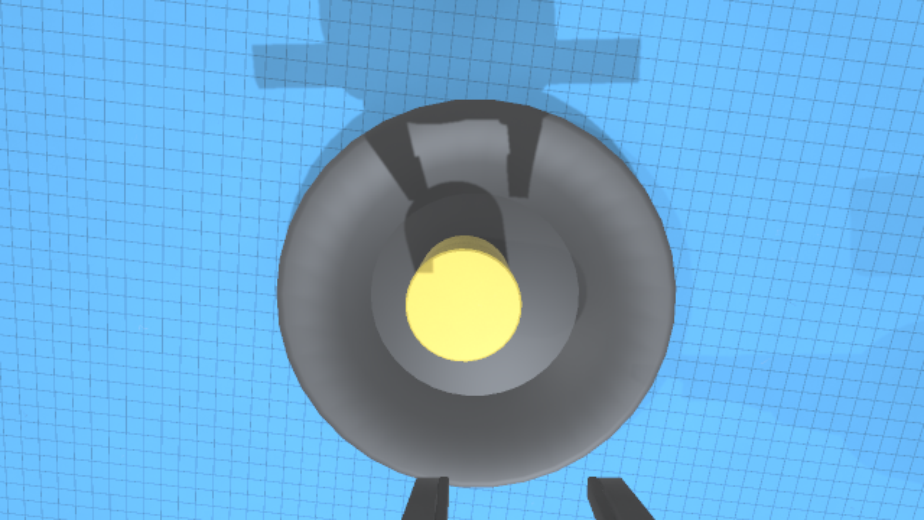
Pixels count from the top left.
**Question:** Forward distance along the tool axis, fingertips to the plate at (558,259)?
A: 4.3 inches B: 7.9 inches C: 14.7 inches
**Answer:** A

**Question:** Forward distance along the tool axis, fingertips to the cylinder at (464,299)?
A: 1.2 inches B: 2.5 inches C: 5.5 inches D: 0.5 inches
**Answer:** B

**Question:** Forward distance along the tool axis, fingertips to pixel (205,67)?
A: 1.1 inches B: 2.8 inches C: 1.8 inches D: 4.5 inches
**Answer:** D

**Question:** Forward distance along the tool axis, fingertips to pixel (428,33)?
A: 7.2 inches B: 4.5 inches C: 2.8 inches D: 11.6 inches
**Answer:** B

